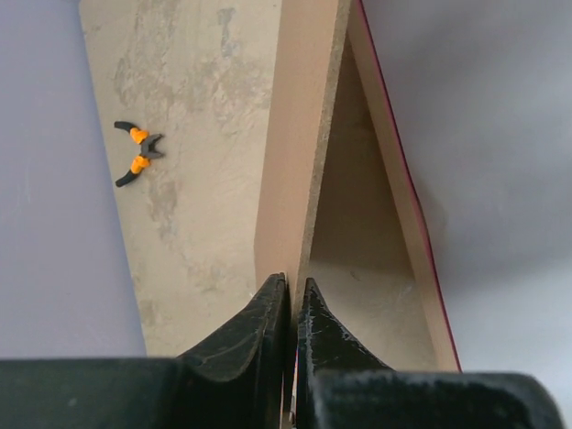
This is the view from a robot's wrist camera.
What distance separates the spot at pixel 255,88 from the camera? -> Approximately 427 mm.
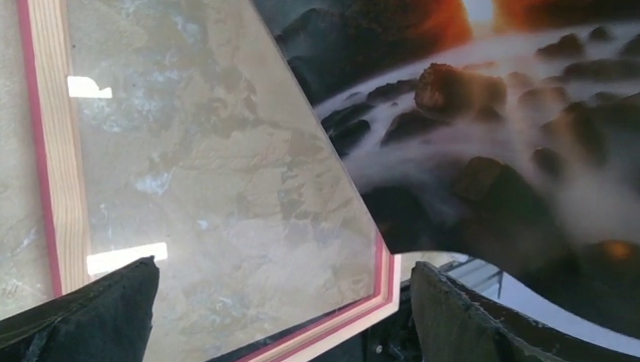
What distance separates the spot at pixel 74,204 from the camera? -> Approximately 239 mm.
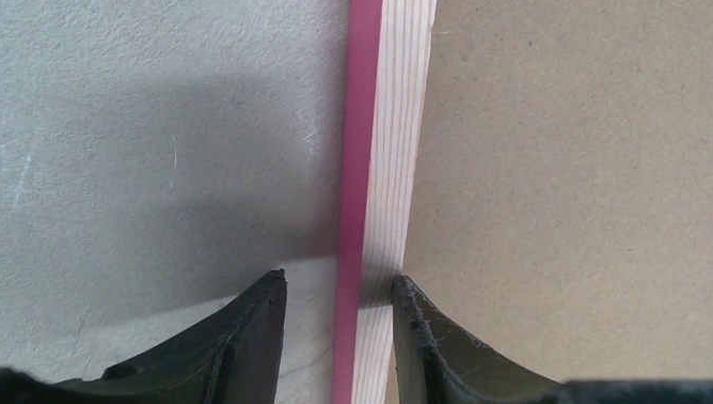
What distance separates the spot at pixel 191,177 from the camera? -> Approximately 125 mm.
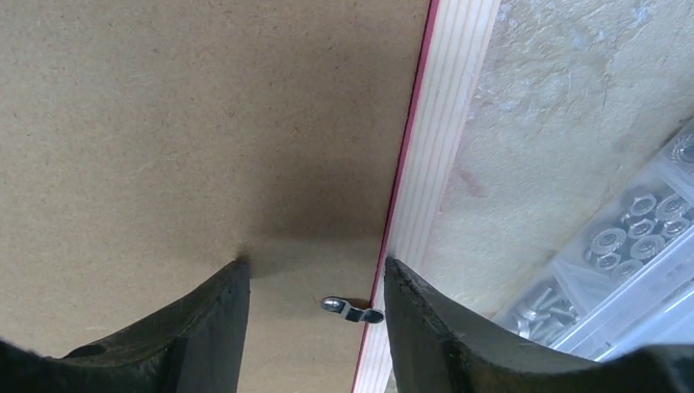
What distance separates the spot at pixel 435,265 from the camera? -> Approximately 184 mm.
